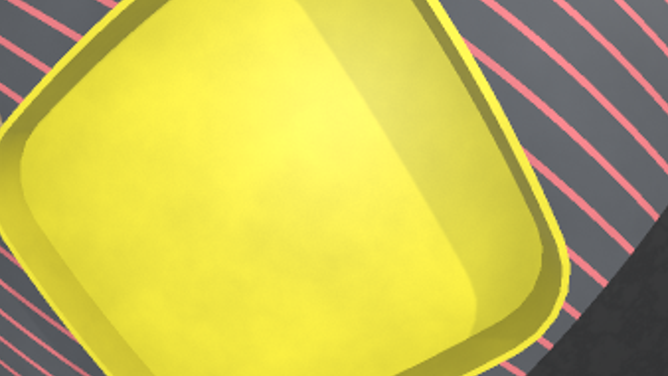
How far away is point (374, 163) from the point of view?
21.1 cm

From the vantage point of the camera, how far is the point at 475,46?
19.9cm

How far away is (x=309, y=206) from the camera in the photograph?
8.58 inches

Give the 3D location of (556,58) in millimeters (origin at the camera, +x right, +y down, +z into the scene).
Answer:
(104, -63, 197)

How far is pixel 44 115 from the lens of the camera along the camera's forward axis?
213 millimetres

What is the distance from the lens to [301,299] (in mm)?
229

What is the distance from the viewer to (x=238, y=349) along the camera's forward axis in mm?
239

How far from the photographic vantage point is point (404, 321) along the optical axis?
0.229 metres

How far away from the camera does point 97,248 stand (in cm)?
23.0

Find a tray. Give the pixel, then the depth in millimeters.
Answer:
[279, 188], 217 millimeters
